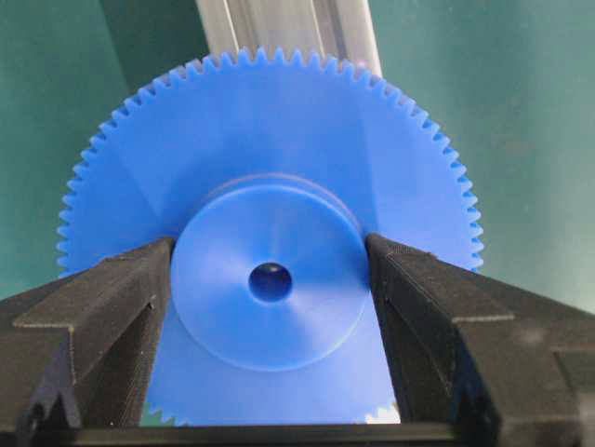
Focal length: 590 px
Input: Is the spot at (348, 412) farther from the camera than the spot at (557, 245), or is it the other way around? Format: JSON
Output: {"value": "spot at (557, 245)"}
Input: What's the distance to the spot at (492, 15) from the camera position in millimetres? Format: JSON
Output: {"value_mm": 221}
Input: What's the camera's distance to the spot at (97, 68) in millimetres? Format: JSON
Output: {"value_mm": 230}
